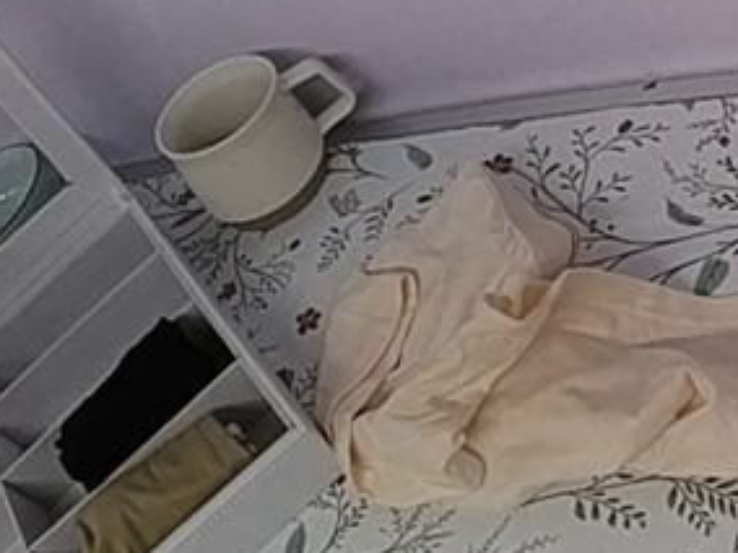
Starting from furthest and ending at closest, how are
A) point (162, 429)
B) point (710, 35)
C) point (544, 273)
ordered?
point (710, 35), point (162, 429), point (544, 273)

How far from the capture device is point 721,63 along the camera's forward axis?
19.70 inches

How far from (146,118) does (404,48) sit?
0.226 metres

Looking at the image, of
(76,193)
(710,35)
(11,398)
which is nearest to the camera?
(710,35)

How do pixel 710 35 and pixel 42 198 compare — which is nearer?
pixel 710 35

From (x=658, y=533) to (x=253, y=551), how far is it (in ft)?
0.674

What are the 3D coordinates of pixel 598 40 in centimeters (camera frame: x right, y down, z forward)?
(13.8, -14.4, 51.3)

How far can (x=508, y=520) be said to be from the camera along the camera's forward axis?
0.397 m

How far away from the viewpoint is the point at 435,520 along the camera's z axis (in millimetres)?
412

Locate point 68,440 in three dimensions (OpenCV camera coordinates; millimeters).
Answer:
(-163, 87, 456)

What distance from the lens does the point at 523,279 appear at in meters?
0.407

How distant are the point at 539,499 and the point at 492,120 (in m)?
0.254

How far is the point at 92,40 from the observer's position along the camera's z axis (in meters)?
0.610

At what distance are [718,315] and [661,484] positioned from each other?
3.52 inches

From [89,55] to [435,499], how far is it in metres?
0.415

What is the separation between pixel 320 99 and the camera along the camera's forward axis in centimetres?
58.2

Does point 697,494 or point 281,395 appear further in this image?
point 281,395

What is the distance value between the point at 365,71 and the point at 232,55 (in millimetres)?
94

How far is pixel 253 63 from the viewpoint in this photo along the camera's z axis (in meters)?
0.555

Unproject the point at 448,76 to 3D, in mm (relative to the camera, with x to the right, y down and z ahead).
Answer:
(51, -131, 568)

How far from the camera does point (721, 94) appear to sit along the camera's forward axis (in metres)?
0.487

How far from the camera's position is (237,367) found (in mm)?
454

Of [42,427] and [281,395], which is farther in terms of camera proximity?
[42,427]
